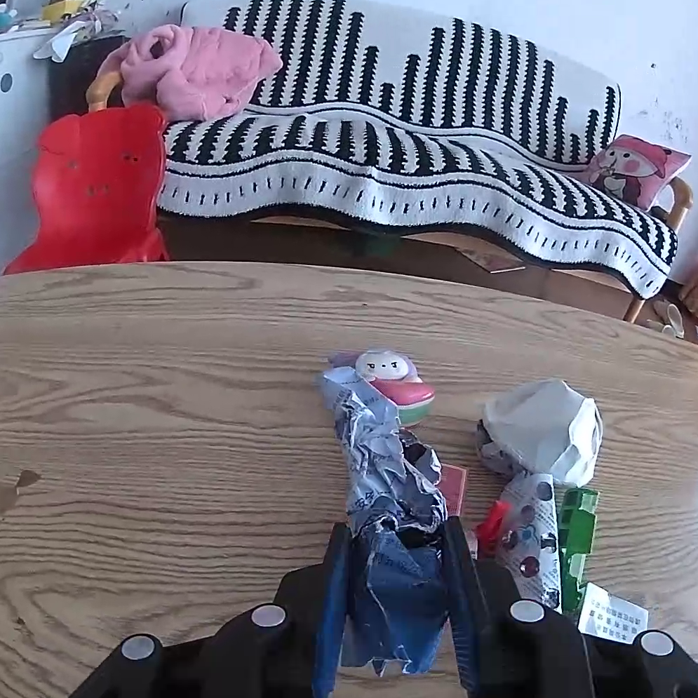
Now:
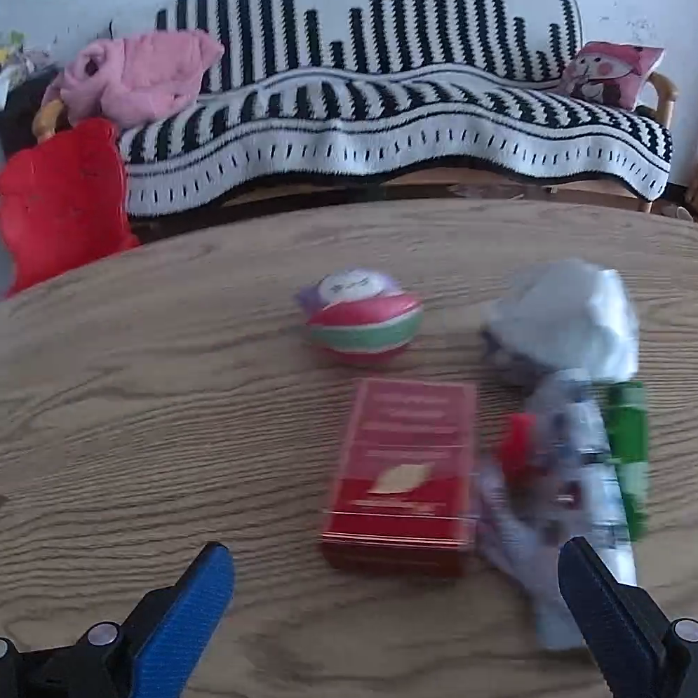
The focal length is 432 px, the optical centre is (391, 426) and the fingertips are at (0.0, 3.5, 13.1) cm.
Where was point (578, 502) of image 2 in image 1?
[531, 572]
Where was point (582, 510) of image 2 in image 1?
[533, 578]
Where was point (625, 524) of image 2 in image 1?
[560, 594]
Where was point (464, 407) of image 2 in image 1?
[455, 485]
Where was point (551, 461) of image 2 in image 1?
[516, 539]
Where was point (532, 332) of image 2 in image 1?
[518, 437]
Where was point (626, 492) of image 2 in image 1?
[568, 575]
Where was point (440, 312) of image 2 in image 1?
[444, 396]
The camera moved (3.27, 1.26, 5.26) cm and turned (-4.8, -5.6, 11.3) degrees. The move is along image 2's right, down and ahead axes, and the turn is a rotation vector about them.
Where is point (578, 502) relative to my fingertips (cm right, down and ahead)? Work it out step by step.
Match in image 1: (531, 572)
Lens distortion: too large to triangulate
Estimated depth ≈ 14.9 cm
Right of the camera ≈ 7.0 cm
Down from the camera ≈ 2.8 cm
Offset = (right, down, depth) - fingertips = (7.0, 2.8, 14.9) - (0.0, 3.5, 13.1) = (7.0, -0.7, 1.8) cm
Would closing now pinch that exact spot? no
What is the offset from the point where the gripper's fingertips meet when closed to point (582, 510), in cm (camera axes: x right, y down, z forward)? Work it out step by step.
Match in image 1: (533, 578)
Lens distortion: too large to triangulate
Estimated depth ≈ 14.7 cm
Right of the camera ≈ 7.1 cm
Down from the camera ≈ 3.1 cm
Offset = (right, down, depth) - fingertips = (7.1, 3.1, 14.7) - (0.0, 3.5, 13.1) = (7.1, -0.4, 1.6) cm
Would closing now pinch that exact spot? no
